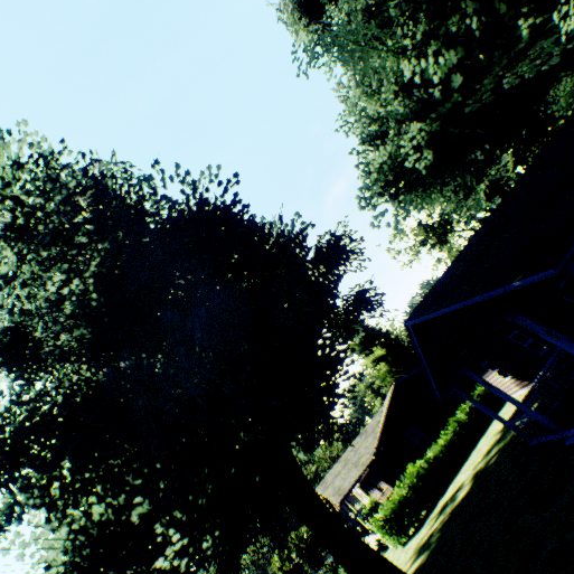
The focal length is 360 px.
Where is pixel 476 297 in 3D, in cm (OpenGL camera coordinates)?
(428, -27, -854)

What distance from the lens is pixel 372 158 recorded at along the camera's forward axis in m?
26.6

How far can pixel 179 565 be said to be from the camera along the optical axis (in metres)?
10.1

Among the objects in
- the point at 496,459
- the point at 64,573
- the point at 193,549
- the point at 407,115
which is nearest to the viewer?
the point at 193,549

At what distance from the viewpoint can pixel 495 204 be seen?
27.9m

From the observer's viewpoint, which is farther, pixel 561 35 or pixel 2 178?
pixel 561 35

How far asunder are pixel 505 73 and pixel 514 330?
13.3 metres

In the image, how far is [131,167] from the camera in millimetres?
17999

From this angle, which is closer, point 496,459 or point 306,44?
point 496,459

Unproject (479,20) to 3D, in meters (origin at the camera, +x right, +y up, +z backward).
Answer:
(9.84, 13.68, -20.23)

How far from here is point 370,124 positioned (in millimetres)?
25314

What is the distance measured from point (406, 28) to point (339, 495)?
2884 centimetres

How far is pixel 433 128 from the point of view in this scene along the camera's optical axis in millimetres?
20360

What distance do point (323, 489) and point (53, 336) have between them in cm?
2730

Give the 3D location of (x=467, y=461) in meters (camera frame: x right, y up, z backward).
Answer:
(11.42, -11.24, -23.20)

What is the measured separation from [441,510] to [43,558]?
20052mm

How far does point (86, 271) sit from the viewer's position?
10092 millimetres

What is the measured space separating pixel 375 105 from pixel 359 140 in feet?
12.5

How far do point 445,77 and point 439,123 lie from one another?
3.61m

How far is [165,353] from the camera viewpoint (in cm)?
1188

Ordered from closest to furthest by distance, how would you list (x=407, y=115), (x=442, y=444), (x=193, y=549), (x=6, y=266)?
(x=6, y=266), (x=193, y=549), (x=407, y=115), (x=442, y=444)

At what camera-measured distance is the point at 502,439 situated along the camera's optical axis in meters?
19.2

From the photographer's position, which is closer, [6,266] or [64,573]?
[6,266]
